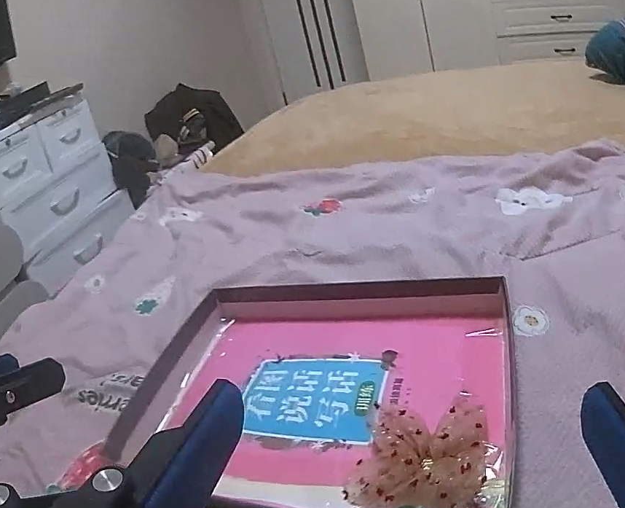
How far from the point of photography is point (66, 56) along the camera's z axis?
1.738m

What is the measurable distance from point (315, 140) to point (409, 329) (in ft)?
2.490

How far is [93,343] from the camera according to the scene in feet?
1.667

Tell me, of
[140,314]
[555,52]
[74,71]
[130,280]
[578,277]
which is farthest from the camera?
[555,52]

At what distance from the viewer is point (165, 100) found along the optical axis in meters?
2.298

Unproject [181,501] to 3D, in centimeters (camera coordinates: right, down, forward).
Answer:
(-3.0, 5.1, 8.2)

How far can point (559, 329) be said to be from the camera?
1.059 feet

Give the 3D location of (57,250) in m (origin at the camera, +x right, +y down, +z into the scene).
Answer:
(-0.901, -0.018, 1.378)

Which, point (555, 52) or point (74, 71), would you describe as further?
point (555, 52)

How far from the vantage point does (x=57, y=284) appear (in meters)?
1.359

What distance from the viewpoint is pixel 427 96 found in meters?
1.228

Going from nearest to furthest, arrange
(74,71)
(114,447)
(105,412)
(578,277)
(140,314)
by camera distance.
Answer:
(114,447)
(578,277)
(105,412)
(140,314)
(74,71)

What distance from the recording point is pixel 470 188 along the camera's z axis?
57.3 centimetres

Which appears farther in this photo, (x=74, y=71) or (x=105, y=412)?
(x=74, y=71)

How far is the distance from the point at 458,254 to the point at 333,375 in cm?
18.9

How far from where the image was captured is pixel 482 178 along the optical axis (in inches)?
23.07

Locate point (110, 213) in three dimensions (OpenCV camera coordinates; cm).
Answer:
(-79.2, -15.4, 160.6)

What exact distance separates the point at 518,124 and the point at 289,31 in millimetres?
2819

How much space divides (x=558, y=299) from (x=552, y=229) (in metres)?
0.122

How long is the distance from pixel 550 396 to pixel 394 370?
12.8 cm

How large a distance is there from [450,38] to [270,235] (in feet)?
7.387

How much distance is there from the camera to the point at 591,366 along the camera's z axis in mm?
278

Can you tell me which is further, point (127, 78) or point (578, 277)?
point (127, 78)
